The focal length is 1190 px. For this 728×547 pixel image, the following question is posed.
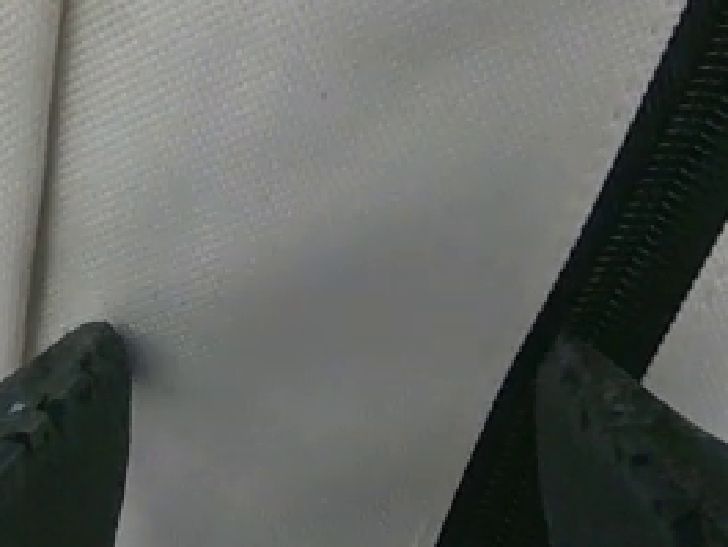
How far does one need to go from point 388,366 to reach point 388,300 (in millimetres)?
10

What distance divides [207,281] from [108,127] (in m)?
0.023

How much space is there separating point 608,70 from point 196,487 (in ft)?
0.263

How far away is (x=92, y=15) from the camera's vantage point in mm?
125

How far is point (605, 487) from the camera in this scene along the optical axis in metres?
0.110

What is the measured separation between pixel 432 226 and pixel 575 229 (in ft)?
0.055

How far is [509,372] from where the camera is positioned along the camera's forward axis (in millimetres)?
151

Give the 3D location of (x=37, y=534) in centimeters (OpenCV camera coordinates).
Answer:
(-2.9, 2.3, 10.5)

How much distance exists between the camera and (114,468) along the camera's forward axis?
138 mm

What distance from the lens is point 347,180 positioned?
13.5 cm

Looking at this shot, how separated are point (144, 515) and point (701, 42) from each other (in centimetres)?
9.8

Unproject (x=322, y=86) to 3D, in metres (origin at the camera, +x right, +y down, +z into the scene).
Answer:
(-0.004, -0.020, 0.127)

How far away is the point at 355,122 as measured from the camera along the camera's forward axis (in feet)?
0.426

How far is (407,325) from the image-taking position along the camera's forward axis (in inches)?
5.82

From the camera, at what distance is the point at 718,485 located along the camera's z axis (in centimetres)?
9.4

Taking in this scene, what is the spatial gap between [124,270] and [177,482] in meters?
0.035

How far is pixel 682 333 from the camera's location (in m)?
0.145

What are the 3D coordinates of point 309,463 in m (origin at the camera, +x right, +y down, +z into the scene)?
(-0.007, 0.025, 0.161)
